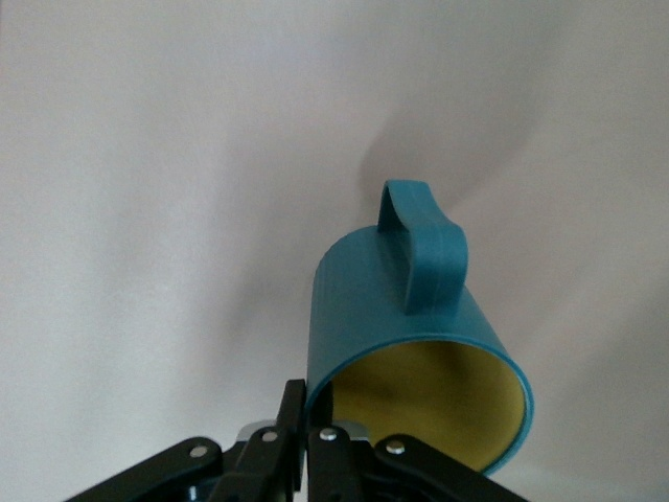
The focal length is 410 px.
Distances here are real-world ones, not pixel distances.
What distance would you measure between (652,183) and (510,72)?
0.132 metres

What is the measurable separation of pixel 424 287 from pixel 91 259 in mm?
260

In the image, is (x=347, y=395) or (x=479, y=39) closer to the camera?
(x=347, y=395)

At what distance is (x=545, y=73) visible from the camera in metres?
0.247

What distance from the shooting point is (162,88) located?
242 millimetres

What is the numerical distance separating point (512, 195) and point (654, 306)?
0.169 metres

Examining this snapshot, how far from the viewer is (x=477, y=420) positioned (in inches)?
6.89

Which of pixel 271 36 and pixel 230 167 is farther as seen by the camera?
pixel 230 167

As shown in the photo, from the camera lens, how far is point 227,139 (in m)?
0.258

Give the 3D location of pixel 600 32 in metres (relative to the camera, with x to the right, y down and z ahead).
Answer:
(0.156, -0.130, 0.237)

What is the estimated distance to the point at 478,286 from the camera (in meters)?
0.314

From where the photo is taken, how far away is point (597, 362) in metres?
0.357

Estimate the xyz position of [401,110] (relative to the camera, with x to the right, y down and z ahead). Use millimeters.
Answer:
(41, -90, 255)

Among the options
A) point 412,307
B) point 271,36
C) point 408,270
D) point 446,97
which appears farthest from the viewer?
point 446,97

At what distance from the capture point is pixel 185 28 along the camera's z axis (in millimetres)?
228

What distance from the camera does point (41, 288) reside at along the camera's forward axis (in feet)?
0.972

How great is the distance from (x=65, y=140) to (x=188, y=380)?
0.209m

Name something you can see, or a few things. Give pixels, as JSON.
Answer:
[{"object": "cup", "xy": [413, 346]}]
